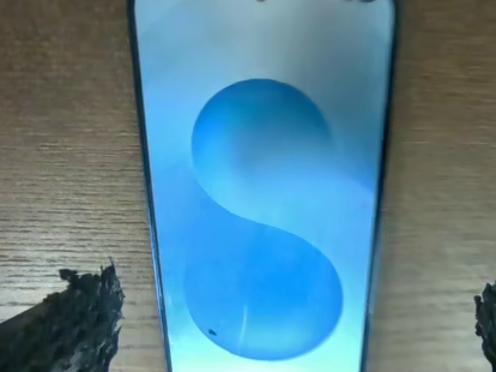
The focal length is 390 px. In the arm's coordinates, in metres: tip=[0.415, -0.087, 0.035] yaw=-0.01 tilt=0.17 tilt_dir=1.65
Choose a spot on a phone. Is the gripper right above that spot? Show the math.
Phone: at (262, 49)
Where the gripper would land: (306, 237)
Offset right in the image ≈ -0.013 m
Offset up in the image ≈ 0.059 m
Image right, in the arm's axes = (cos(yaw), sin(yaw)) = (cos(-0.01), sin(-0.01)) = (1.000, -0.010)
Image up, in the arm's axes = (-sin(yaw), cos(yaw)) = (0.010, 1.000)
Move = offset right × image right + offset up × image up = -0.013 × (1.000, -0.010) + 0.059 × (0.010, 1.000) = (-0.012, 0.059) m
New position = tip + move = (0.415, -0.087) + (-0.012, 0.059) = (0.403, -0.028) m
Distance to move = √((-0.012)² + 0.059²) = 0.060 m
Lined up (within 0.02 m)? 0.060 ≥ 0.02, so no
